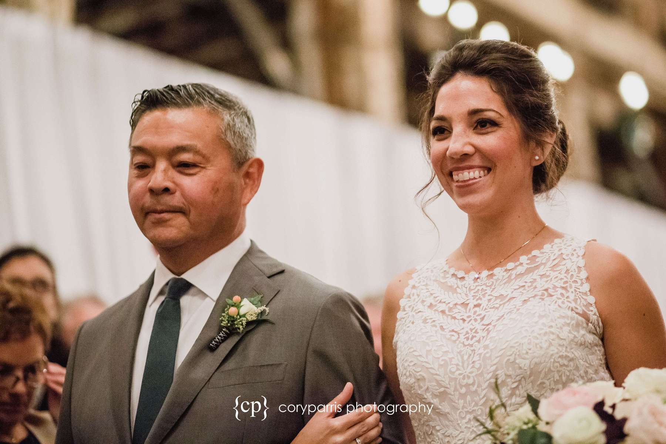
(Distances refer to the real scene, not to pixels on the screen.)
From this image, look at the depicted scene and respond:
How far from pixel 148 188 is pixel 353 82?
5.32 m

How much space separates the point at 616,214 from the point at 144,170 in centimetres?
649

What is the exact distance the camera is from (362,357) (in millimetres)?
2352

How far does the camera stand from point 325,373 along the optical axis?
2246 mm

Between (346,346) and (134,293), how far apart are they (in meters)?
0.82

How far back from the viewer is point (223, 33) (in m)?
10.5

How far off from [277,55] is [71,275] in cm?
569

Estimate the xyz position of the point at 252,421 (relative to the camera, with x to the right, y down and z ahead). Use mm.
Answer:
(-229, 564, 2184)

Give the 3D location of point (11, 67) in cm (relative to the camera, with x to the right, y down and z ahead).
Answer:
(-163, -78, 392)

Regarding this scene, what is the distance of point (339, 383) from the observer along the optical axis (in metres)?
2.27

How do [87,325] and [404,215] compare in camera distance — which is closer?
[87,325]

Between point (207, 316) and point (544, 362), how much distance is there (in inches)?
40.0

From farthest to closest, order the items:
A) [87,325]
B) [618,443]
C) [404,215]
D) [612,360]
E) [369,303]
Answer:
[404,215], [369,303], [87,325], [612,360], [618,443]

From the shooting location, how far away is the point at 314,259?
18.9ft

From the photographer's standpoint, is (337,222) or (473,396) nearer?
(473,396)

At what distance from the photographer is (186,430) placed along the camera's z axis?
2.18 m

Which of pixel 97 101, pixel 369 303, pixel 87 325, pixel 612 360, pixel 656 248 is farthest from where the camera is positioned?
pixel 656 248

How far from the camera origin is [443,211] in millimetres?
6258

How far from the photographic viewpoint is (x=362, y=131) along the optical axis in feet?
20.6

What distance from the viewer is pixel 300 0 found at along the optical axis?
7.69 metres

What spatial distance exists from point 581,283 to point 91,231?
2.78m

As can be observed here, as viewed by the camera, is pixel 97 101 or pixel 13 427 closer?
pixel 13 427

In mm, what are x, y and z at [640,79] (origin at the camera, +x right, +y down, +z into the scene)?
(3475, -1613, 8727)
